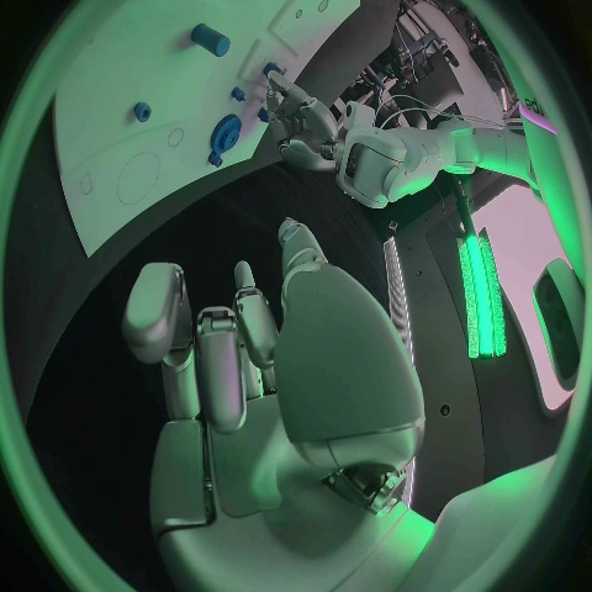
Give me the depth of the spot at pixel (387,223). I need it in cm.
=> 248.4 cm
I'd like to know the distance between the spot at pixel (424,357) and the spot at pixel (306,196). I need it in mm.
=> 1584 mm
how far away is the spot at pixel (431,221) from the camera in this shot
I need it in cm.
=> 189.8 cm
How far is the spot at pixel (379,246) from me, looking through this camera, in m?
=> 2.479 m
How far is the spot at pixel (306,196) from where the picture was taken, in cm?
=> 144.8 cm
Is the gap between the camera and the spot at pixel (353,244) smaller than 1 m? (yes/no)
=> no
